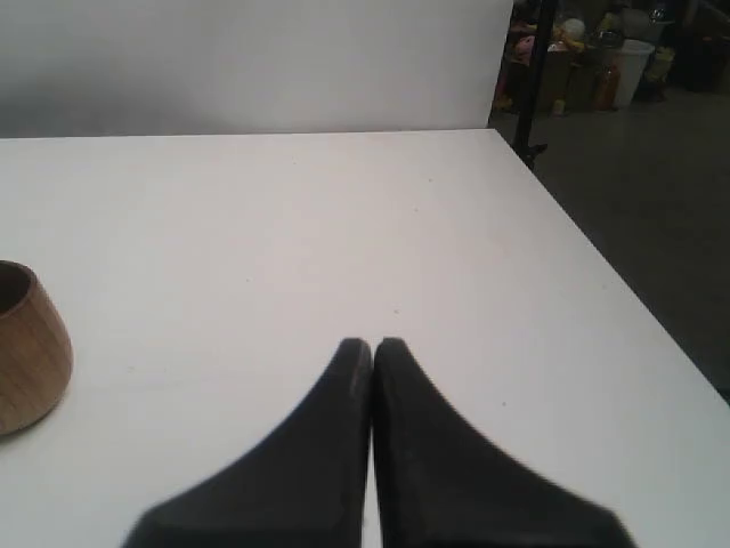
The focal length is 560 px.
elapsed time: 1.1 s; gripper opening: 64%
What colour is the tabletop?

White

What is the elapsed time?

The elapsed time is 1.1 s.

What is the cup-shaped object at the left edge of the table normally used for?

Holding drinks or small items

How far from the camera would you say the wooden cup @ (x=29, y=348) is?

11.7 inches or so.

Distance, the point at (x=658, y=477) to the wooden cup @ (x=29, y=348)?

About 13.6 inches apart.

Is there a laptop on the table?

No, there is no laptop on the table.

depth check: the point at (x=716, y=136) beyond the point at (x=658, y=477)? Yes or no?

Yes

